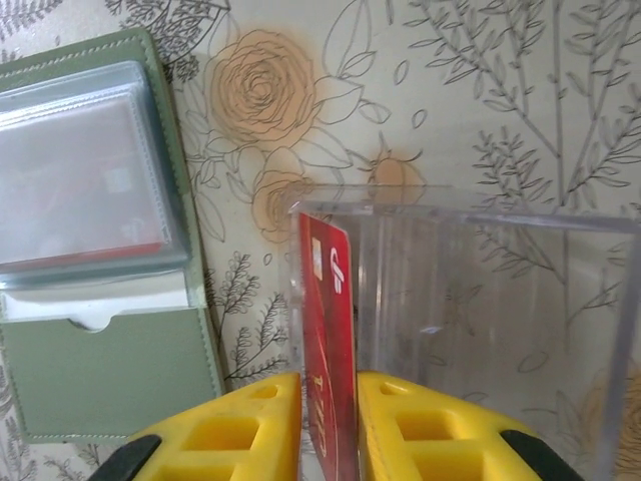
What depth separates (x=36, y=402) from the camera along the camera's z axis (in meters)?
0.173

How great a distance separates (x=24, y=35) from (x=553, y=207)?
0.663 ft

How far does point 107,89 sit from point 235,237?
0.221 ft

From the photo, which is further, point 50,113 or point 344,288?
point 50,113

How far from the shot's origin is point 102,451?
0.181m

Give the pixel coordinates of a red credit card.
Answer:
(326, 301)

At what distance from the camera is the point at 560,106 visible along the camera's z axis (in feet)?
0.384

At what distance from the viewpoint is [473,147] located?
12.4 cm

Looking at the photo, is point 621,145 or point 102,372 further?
point 102,372

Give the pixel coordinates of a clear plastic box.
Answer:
(501, 301)

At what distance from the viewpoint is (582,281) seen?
0.125 meters

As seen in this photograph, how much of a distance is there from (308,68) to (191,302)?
0.096 metres

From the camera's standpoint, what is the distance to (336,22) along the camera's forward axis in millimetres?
126

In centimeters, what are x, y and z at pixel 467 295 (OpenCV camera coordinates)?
(4.9, 1.9, 13.3)

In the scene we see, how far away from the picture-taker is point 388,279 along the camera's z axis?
0.442 ft

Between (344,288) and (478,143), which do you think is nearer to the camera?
(344,288)

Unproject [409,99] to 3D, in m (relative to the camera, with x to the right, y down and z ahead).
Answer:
(0.028, -0.045, 0.126)

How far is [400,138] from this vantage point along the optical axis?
128mm

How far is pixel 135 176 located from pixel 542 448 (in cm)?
13.7
